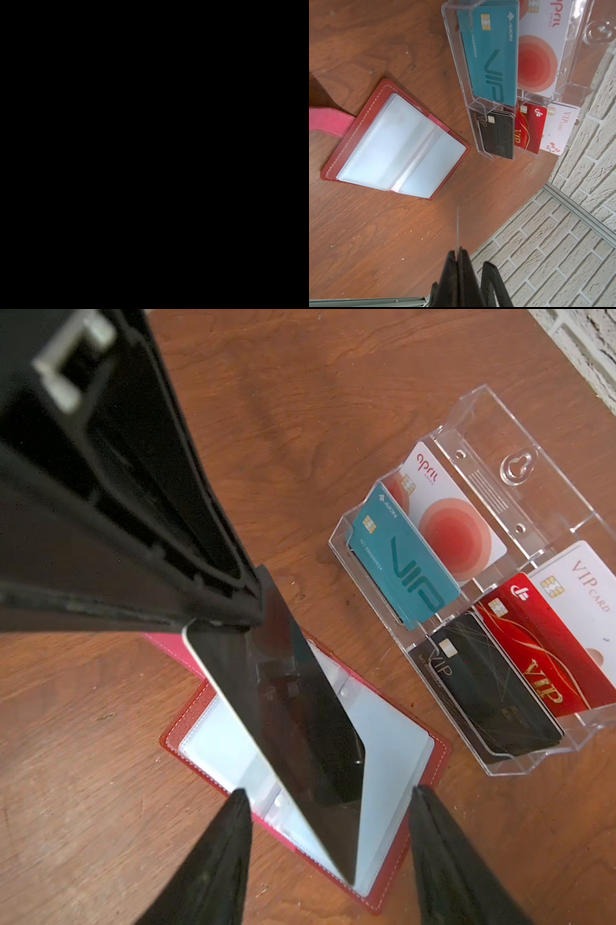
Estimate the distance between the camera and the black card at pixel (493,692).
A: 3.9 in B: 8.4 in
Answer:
B
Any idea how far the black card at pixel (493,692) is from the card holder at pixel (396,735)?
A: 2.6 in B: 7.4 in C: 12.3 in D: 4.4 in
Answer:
A
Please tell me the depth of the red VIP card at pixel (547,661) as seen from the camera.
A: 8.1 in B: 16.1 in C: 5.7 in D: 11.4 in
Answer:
A
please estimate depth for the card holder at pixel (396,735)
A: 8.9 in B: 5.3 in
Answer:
A
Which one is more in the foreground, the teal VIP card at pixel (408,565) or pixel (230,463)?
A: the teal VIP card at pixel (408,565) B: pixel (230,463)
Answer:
A
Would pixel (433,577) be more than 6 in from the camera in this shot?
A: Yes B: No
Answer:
A
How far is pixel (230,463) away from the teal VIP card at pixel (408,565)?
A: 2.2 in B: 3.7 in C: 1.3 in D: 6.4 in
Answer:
D
